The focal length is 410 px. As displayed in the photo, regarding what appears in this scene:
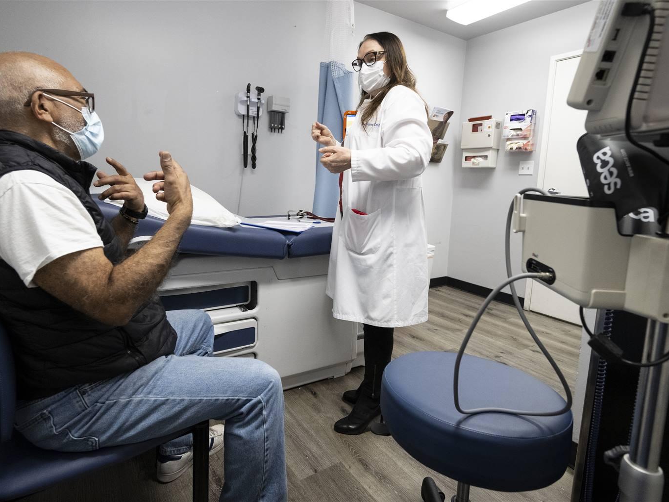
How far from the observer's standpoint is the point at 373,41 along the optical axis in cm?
155

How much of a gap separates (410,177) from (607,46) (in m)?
0.98

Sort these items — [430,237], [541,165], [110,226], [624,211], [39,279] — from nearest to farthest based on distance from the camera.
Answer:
[624,211], [39,279], [110,226], [541,165], [430,237]

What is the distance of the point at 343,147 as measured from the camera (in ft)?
4.85

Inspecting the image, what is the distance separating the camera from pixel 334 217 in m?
2.47

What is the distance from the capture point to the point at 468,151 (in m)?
3.78

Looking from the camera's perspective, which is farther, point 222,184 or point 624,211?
point 222,184

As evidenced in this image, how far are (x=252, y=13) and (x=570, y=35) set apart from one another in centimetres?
234

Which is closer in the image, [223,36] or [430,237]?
[223,36]

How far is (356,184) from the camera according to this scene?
5.21 feet

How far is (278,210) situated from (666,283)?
8.33 feet

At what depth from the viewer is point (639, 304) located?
0.56 m

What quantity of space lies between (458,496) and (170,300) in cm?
113

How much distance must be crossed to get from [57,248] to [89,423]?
15.0 inches

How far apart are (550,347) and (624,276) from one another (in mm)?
2371

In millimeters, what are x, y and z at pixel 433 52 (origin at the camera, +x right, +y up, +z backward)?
(872, 1765, -3664)

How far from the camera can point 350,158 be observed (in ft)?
4.67

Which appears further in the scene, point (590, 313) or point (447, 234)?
point (447, 234)

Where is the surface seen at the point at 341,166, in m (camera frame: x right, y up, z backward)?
(0.02, 0.30, -1.46)

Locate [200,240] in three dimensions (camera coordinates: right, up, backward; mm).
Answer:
(-479, 36, -1421)

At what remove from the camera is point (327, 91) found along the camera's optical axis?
98.6 inches

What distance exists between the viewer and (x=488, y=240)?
372 centimetres

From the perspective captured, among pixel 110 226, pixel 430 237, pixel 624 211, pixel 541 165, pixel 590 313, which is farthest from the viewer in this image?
pixel 430 237
